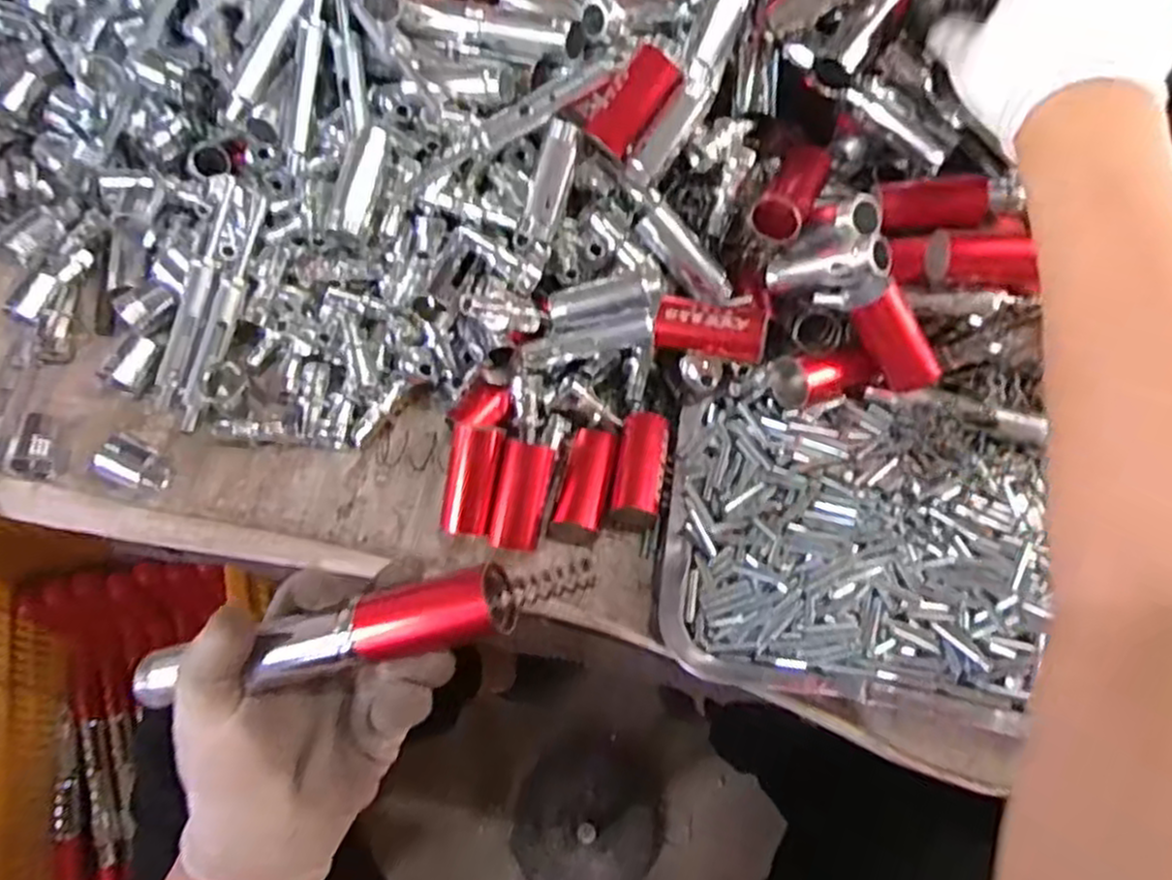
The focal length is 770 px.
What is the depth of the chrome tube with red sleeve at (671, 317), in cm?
45.2
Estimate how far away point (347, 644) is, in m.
0.321
